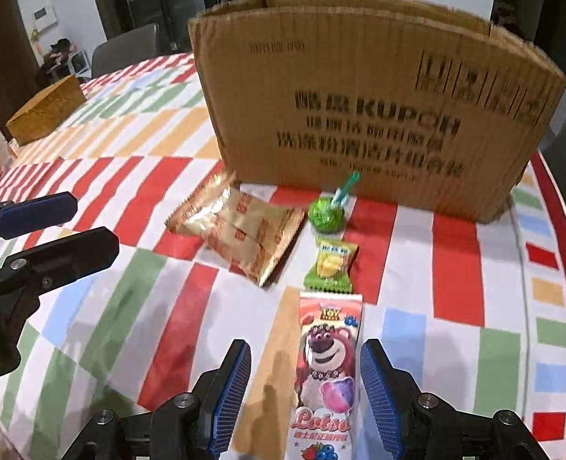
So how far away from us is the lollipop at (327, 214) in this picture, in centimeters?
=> ~19.6 centimeters
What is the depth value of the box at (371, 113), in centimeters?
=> ~16.1 centimeters
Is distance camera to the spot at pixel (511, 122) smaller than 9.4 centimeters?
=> no
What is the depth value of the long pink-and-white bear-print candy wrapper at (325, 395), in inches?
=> ~5.3 inches
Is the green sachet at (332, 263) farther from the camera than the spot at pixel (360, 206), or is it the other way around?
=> the spot at pixel (360, 206)
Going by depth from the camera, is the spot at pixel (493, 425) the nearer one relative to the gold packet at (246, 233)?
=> yes
